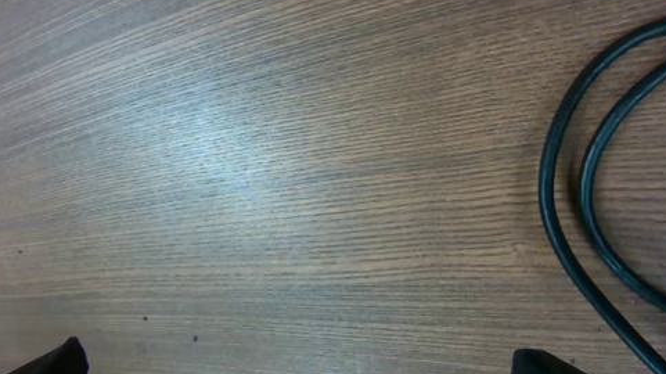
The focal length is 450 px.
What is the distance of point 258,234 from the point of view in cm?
23.5

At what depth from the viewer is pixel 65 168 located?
0.28 m

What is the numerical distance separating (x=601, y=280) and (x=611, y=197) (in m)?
0.03

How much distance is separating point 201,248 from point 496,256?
15.4 centimetres

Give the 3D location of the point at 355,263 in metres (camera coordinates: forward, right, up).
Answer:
(0.217, 0.010, -0.037)

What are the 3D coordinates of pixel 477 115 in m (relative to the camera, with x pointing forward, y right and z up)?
(0.190, 0.059, 0.029)

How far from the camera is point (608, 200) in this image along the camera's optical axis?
0.18 m

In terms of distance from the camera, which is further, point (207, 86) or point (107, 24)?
point (107, 24)

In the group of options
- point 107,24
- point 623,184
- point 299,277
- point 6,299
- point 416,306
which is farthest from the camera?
point 6,299

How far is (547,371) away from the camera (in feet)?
0.28

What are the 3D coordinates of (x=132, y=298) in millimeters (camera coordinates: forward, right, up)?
(274, -128, -71)

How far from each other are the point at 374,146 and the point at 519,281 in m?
0.09

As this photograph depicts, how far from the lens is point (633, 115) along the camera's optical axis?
0.17m

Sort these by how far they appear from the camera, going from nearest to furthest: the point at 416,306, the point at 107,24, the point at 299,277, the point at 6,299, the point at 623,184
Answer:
the point at 623,184, the point at 416,306, the point at 299,277, the point at 107,24, the point at 6,299

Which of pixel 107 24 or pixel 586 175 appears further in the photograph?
pixel 107 24

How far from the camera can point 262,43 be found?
222mm

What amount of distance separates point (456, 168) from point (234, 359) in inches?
6.37

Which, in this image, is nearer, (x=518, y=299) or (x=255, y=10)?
(x=518, y=299)

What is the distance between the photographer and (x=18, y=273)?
0.31 m

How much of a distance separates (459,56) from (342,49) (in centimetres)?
5.1

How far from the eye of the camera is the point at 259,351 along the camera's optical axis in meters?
0.24

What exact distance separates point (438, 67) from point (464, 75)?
11 mm

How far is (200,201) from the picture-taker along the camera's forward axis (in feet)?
0.81
